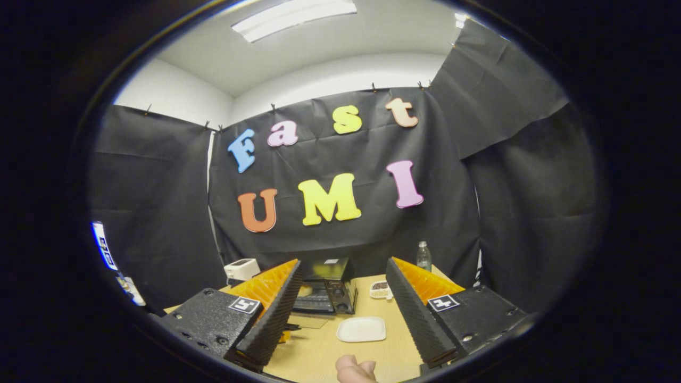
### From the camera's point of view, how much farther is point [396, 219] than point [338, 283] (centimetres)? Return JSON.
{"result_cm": 47.8}

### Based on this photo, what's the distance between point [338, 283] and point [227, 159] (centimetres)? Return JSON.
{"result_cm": 128.5}

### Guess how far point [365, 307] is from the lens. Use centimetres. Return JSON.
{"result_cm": 50.9}

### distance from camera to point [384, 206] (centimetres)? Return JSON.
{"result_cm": 96.8}

